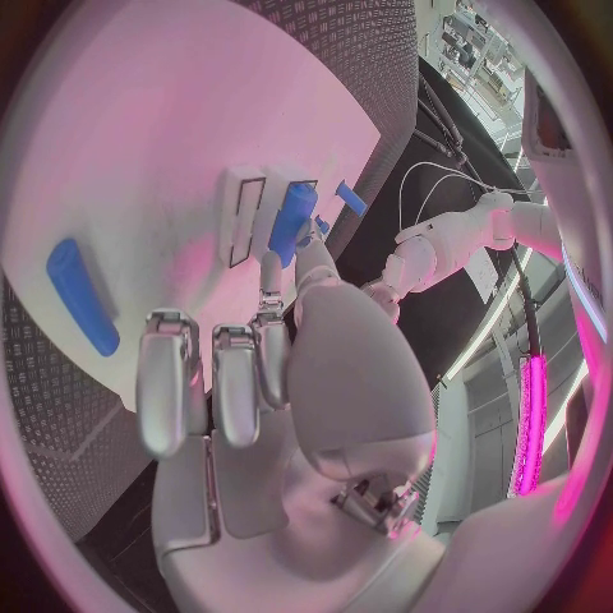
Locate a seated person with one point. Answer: no seated person in view
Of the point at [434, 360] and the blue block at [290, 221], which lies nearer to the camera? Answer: the blue block at [290, 221]
